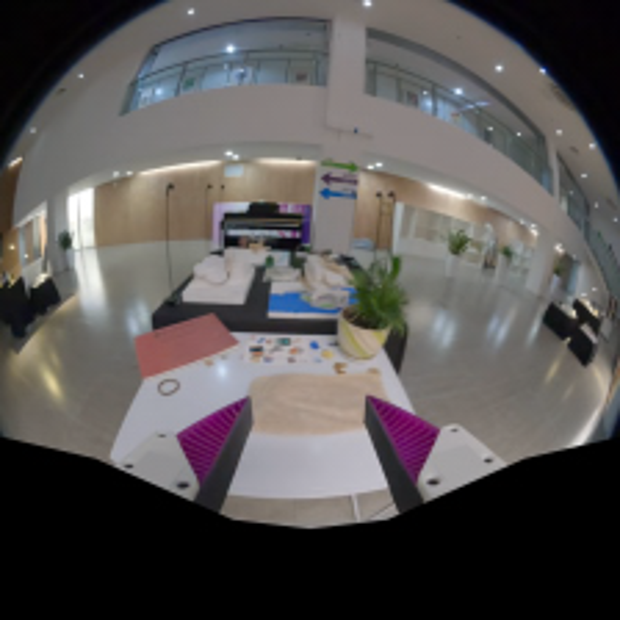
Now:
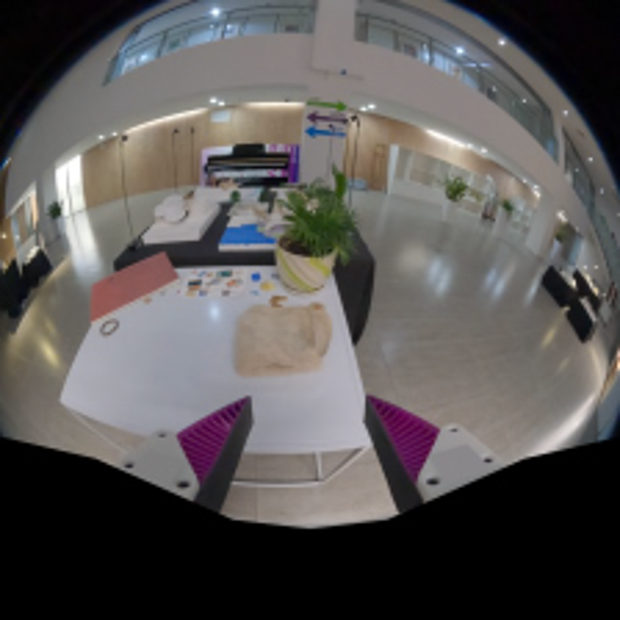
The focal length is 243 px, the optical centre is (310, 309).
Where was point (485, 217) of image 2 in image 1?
[486, 266]
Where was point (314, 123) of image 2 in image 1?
[327, 184]
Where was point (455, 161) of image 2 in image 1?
[455, 214]
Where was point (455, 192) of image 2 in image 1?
[458, 246]
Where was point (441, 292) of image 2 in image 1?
[447, 345]
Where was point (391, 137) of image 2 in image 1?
[396, 194]
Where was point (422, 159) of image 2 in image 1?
[425, 215]
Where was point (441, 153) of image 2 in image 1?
[442, 207]
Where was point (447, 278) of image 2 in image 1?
[452, 331]
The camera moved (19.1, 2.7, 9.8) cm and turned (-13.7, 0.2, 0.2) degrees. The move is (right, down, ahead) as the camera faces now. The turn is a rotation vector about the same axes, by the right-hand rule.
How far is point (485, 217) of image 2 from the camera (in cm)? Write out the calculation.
Same point in image 1: (486, 266)
Lens distortion: too large to triangulate
Estimated depth ≈ 563.5 cm
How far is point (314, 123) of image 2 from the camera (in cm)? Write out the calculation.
Same point in image 1: (327, 184)
Lens distortion: too large to triangulate
Estimated depth ≈ 275.6 cm
